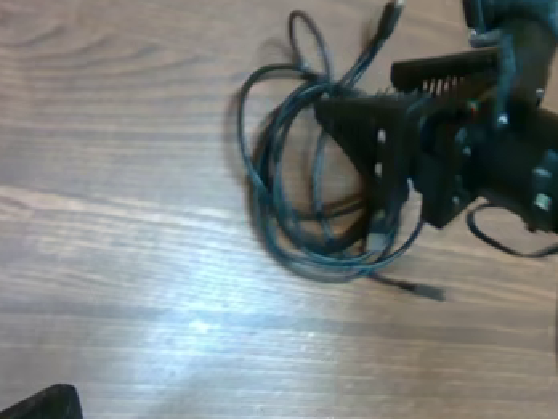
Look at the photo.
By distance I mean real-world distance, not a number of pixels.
Prompt: How far would I have to move to get from the spot at pixel (467, 137) to the spot at pixel (218, 39) in a straight line?
Response: roughly 24.7 cm

Prompt: How far would I have to move to get from the spot at pixel (294, 272) to the spot at pixel (537, 331) in a straight line?
Response: roughly 23.1 cm

Prompt: How far would I have to move to get from the spot at pixel (411, 378) to the spot at pixel (207, 68) in a straight line?
Response: roughly 28.7 cm

Prompt: Depth reading at the spot at pixel (207, 68)?
Response: roughly 41.3 cm

Prompt: What's the depth of the spot at pixel (218, 39) in this frame?
Response: roughly 42.2 cm

